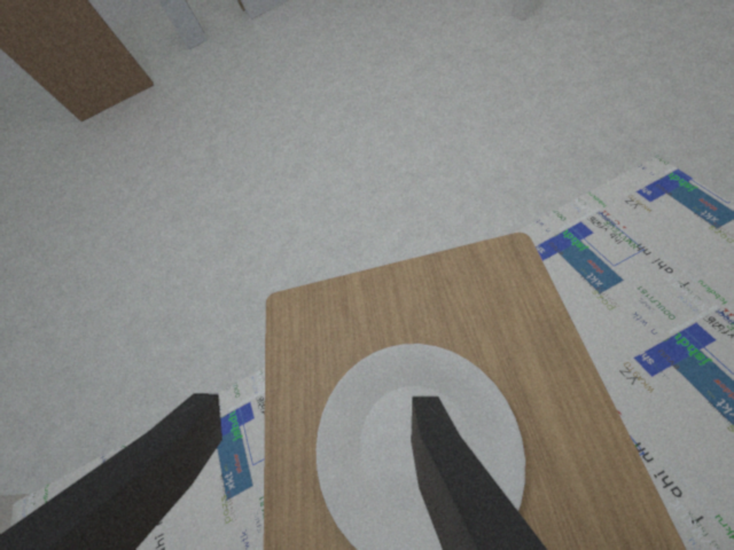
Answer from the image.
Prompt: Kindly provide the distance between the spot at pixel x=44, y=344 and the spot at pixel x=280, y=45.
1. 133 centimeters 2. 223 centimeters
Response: 2

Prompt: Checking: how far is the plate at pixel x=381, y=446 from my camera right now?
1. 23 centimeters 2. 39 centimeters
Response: 2

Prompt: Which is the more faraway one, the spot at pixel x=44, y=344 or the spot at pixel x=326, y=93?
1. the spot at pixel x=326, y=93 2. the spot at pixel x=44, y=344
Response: 1

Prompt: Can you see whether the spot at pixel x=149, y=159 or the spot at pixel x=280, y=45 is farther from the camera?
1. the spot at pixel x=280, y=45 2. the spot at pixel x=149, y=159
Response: 1

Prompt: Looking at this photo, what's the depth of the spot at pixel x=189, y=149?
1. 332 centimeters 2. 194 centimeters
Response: 2

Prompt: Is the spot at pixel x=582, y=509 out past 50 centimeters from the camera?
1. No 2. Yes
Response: 1

